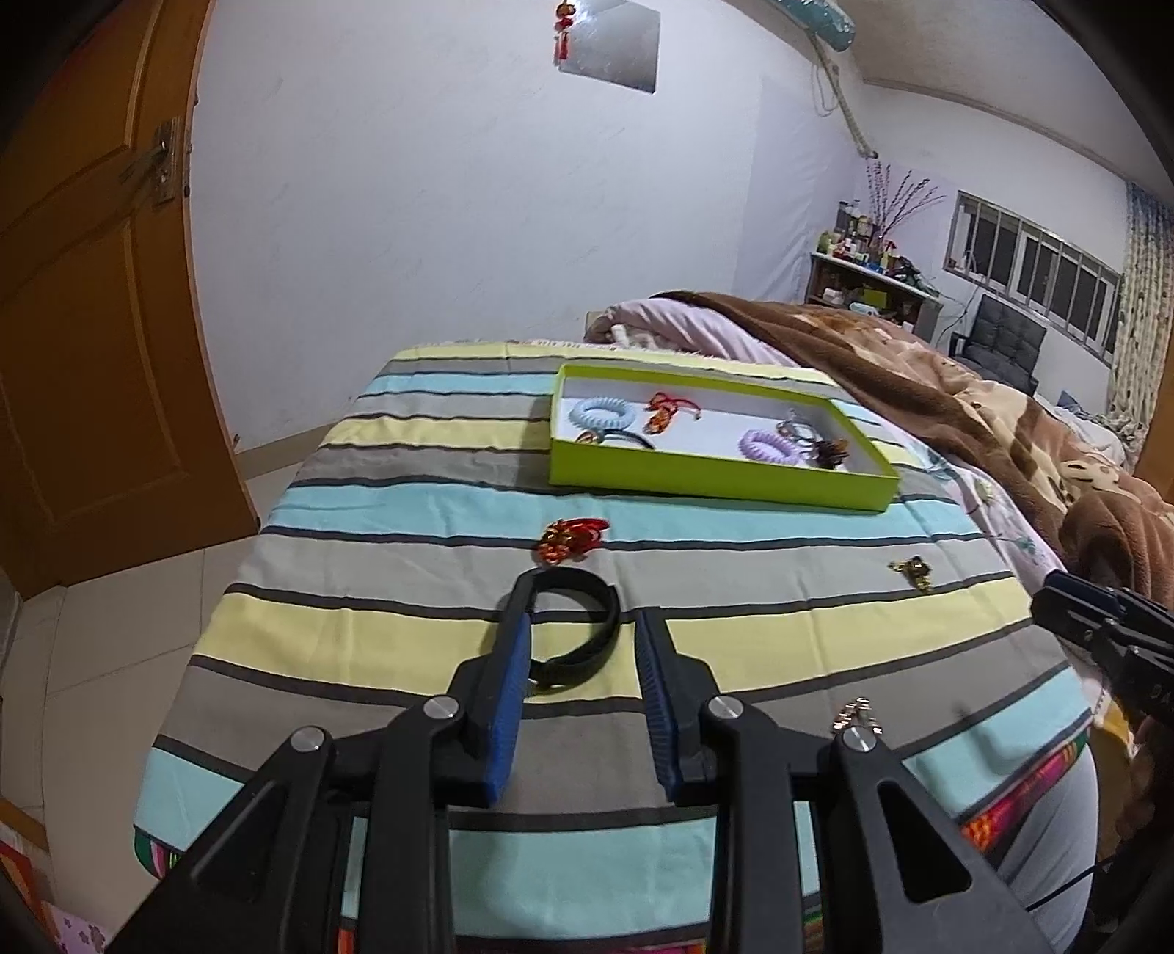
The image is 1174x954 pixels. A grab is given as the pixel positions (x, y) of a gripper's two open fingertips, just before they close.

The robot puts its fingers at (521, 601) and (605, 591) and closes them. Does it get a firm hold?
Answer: No

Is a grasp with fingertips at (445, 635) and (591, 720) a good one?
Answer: No

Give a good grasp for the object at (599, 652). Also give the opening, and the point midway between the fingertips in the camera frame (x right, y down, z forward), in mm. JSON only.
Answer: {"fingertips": [[574, 622], [641, 608]], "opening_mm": 35, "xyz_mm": [14, 54, 212]}

